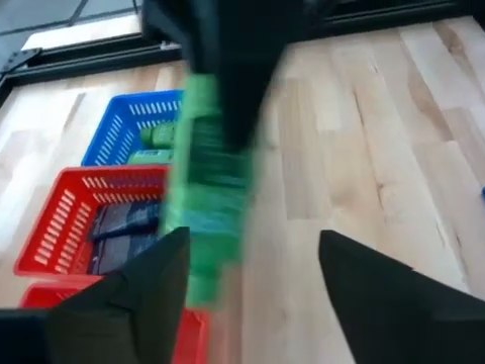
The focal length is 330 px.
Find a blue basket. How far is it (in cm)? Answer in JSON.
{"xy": [137, 110], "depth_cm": 40.0}
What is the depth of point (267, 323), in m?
0.26
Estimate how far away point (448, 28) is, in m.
0.44
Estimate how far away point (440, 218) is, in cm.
28.7
